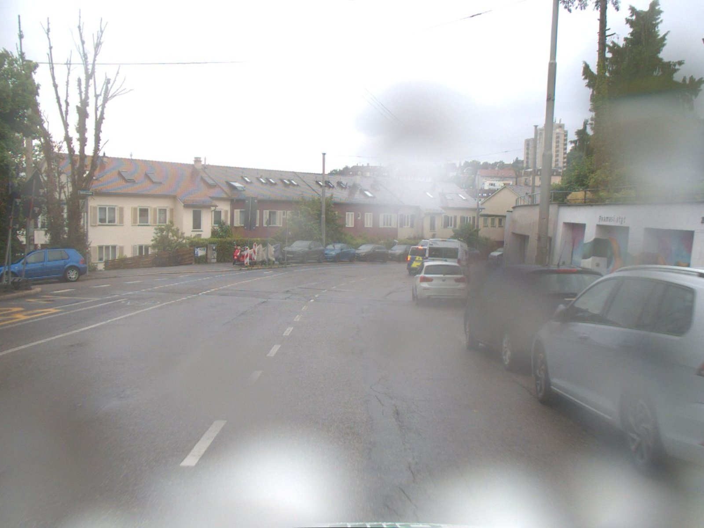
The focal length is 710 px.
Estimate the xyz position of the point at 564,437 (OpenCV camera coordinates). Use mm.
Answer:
(1864, 1449, 6244)

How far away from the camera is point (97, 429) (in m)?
6.31

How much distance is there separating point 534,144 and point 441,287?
1253 inches

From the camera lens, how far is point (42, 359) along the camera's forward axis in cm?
990

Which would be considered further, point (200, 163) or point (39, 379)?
point (200, 163)

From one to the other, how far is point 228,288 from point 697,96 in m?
27.9

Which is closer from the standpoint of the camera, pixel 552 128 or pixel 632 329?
pixel 632 329

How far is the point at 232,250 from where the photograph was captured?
4807 cm

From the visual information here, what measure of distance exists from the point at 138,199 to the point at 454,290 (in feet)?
131

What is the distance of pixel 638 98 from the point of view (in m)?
39.1

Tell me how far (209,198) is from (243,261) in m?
17.8

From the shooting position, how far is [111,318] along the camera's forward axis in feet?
50.2

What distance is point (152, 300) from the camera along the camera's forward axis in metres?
20.1

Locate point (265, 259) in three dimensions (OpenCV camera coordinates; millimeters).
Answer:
(-5611, -294, 46403)

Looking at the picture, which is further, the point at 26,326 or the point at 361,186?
the point at 361,186

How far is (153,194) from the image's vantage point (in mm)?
57736

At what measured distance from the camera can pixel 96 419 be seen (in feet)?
21.6

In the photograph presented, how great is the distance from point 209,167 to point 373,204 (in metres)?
18.9

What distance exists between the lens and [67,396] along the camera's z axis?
24.8 feet

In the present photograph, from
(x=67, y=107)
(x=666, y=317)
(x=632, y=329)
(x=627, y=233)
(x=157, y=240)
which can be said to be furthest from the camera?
(x=157, y=240)

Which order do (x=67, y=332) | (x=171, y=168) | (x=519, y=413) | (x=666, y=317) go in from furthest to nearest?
1. (x=171, y=168)
2. (x=67, y=332)
3. (x=519, y=413)
4. (x=666, y=317)

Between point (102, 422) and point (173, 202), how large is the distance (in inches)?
2161

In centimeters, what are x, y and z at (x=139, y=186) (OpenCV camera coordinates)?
(-1736, -606, 5792)
